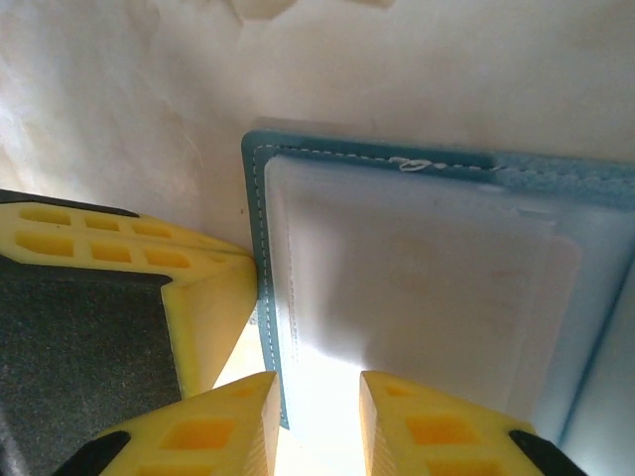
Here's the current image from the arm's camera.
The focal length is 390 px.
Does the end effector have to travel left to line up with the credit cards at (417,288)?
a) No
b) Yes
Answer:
a
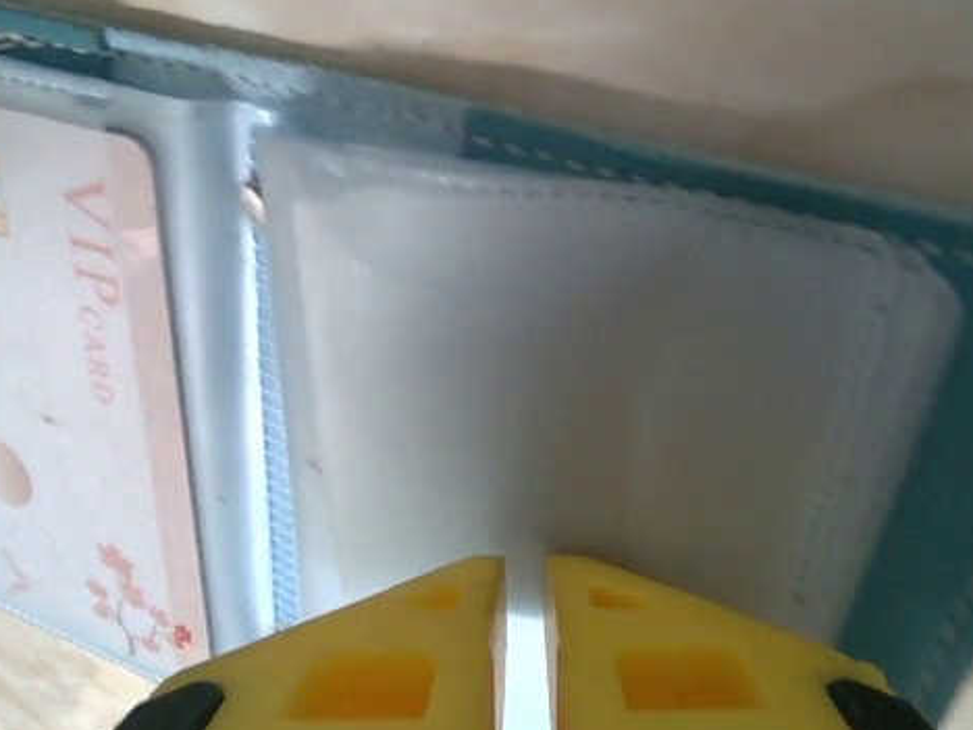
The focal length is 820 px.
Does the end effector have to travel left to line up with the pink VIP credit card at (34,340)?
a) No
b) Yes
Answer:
b
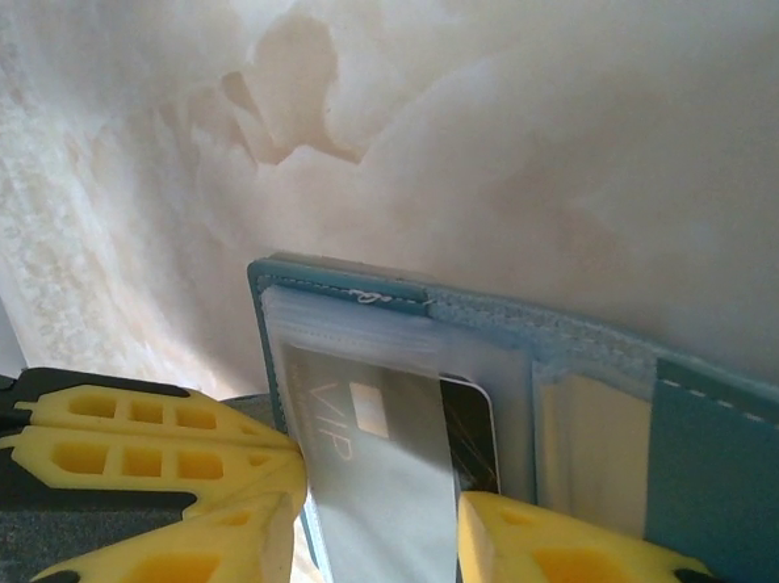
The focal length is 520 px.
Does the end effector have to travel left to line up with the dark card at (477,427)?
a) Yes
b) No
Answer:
b
